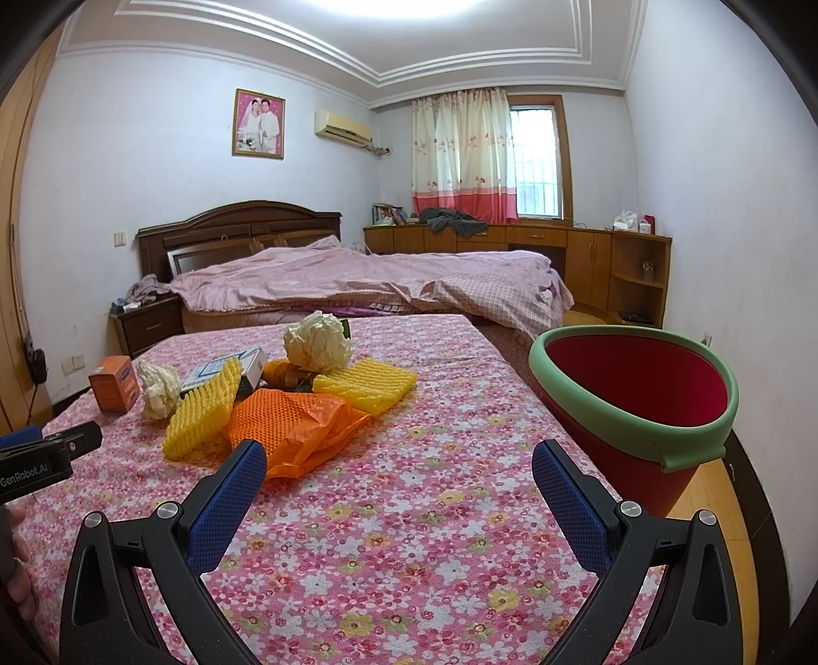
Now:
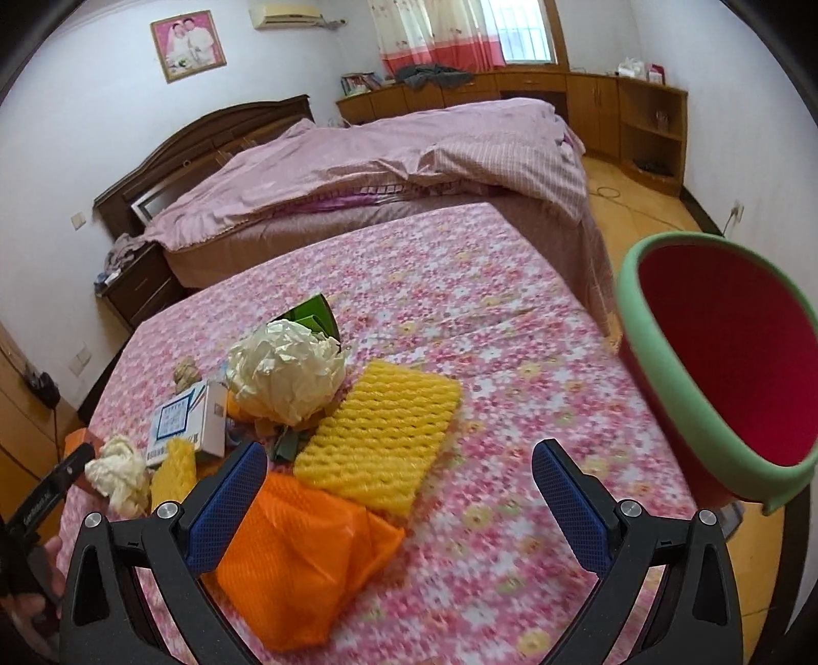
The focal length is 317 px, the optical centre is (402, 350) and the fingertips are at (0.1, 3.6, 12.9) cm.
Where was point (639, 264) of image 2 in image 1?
[548, 342]
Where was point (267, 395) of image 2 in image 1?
[310, 343]
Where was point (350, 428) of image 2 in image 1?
[349, 376]
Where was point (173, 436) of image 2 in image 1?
[218, 372]
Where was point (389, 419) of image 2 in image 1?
[373, 378]
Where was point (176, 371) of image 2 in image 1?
[214, 358]
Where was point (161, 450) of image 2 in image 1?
[201, 381]
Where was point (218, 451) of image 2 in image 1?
[253, 386]
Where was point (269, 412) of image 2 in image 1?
[304, 358]
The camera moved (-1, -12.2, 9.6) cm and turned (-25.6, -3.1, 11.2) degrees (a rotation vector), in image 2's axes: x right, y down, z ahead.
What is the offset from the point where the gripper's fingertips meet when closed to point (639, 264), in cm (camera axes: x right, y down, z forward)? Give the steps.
In image 1: (548, 342)
Lens distortion: too large to triangulate
Depth by eye ≈ 17.9 cm
Right of the camera ≈ 17.5 cm
Down from the camera ≈ -6.4 cm
From the fingertips = (right, down, depth) − fingertips = (17.5, -6.4, 17.9) − (0.1, 3.6, 12.9) = (17.4, -10.0, 5.0) cm
Between the fingers? no
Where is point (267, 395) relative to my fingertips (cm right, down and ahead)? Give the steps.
In image 1: (310, 343)
Lens distortion: small
With the camera's turn undone = (310, 343) rotated by (25.6, 3.1, -11.2) degrees = (306, 211)
Shift in y = 211 − 395 = -184 px
Pixels from centre = 211 − 350 = -139 px
Depth = (focal length × move down − pixels from centre × move ahead) / shift = (317 × (-12.2) − (-139) × 9.6) / (-184) = (-3867.4 − (-1334.4)) / (-184) = -2533 / (-184) = 13.8 cm
Right of the camera ≈ -6.3 cm
Down from the camera ≈ 2.1 cm
From the fingertips = (right, down, depth) − fingertips = (-6.3, 2.1, 13.8) − (0.1, 3.6, 12.9) = (-6.4, -1.5, 0.9) cm
Between the fingers? no
